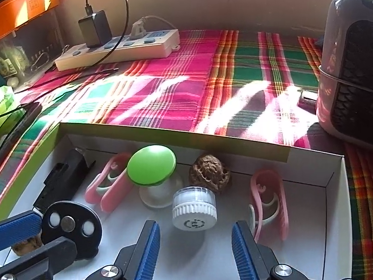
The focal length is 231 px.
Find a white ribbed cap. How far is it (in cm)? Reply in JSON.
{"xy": [194, 208], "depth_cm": 12.7}
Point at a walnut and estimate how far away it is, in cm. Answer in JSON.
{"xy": [209, 172], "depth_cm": 14.1}
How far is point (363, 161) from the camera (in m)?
0.16
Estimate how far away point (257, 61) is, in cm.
28.7
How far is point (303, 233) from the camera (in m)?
0.13
